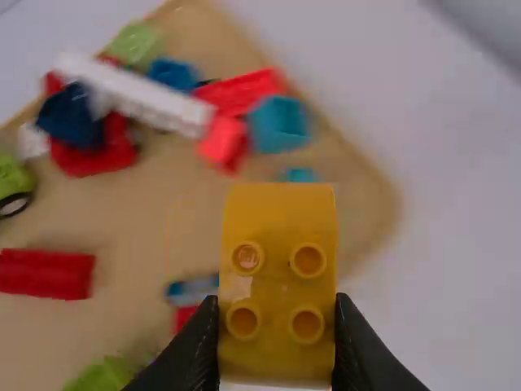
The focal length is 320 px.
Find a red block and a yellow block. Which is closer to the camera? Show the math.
Red block: at (48, 274), depth ≈ 22.0 cm
Yellow block: at (278, 278), depth ≈ 8.7 cm
Depths: 8.7 < 22.0
Answer: yellow block
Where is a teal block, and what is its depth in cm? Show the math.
Location: (278, 124)
Edges: (272, 97), (283, 151)
Size in the image = √((283 − 272)² + (151 − 97)²) = 55 px
Actual size ≈ 4.0 cm
Depth = focal length × actual size ÷ size in the image = 320 × 4.0 ÷ 55 = 23.3 cm
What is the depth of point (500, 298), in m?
0.20
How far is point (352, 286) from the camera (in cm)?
21.7
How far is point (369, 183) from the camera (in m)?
0.23
